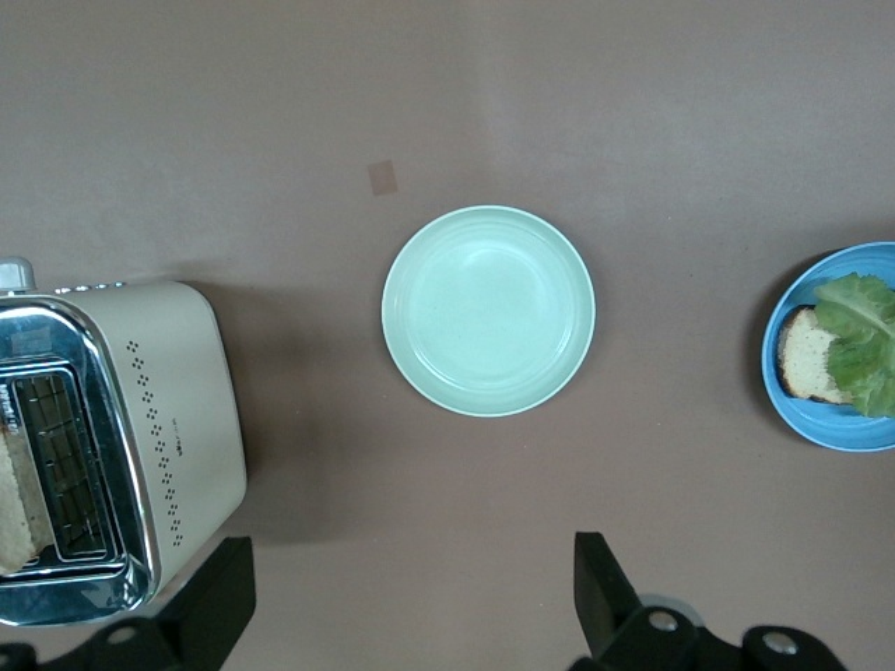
need to line up on the toaster seen at x=116, y=390, how much each way
Give it in millimeters. Number only. Count right and down as positive.
(-225, -9)

How far does the camera sit from the toaster seen at x=116, y=390? Give it in millimeters. Number only.
377

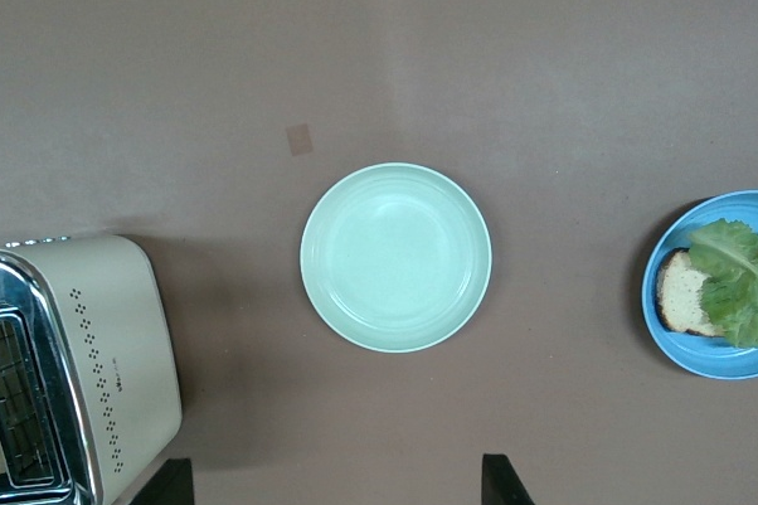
How far does the camera sit from the toaster seen at x=69, y=346? Give it in millimeters. Number only.
384

